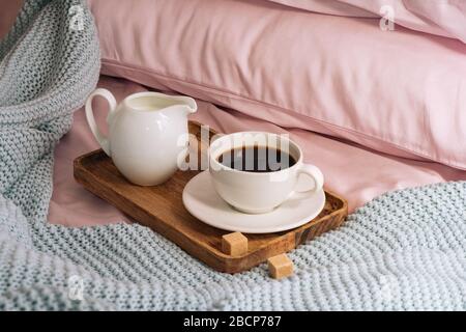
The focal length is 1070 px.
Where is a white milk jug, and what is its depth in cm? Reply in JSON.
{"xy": [144, 134], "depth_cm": 115.9}
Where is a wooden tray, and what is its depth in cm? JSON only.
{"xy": [186, 225], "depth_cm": 112.0}
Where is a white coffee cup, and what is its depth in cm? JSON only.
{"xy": [259, 183], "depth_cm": 108.7}
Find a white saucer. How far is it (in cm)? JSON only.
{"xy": [246, 222], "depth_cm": 110.7}
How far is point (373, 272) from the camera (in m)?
1.03
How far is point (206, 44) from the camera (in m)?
1.31
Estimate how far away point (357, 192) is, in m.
1.17
